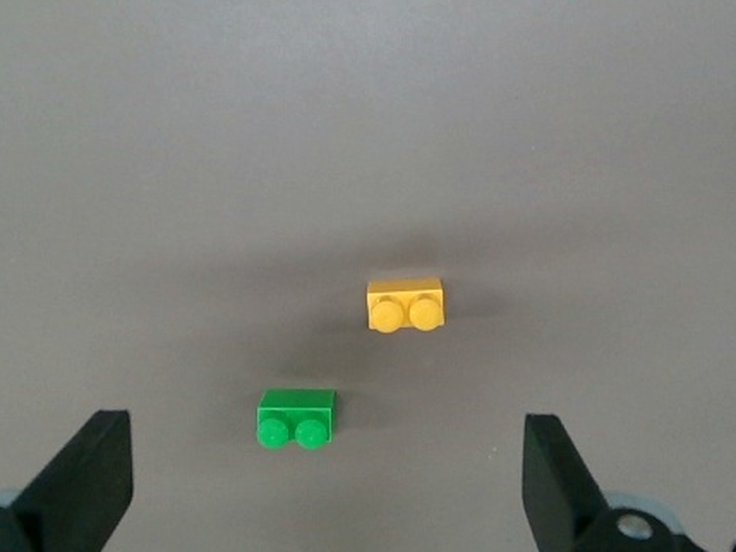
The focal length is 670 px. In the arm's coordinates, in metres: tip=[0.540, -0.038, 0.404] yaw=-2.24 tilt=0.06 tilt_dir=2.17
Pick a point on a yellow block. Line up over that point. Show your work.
Yellow block: pixel (410, 302)
Going straight down, the gripper lands at: (369, 180)
Offset right in the image ≈ 0.033 m
Offset up in the image ≈ -0.100 m
Image right, in the arm's axes = (cos(yaw), sin(yaw)) = (cos(-2.24), sin(-2.24)) = (-0.620, -0.784)
Image up, in the arm's axes = (-sin(yaw), cos(yaw)) = (0.784, -0.620)
Move = offset right × image right + offset up × image up = 0.033 × (-0.620, -0.784) + (-0.100) × (0.784, -0.620) = (-0.099, 0.036) m
New position = tip + move = (0.540, -0.038) + (-0.099, 0.036) = (0.441, -0.002) m
Distance to move = √((-0.099)² + 0.036²) = 0.105 m
Lined up to begin with (within 0.02 m)? 0.105 ≥ 0.02, so no
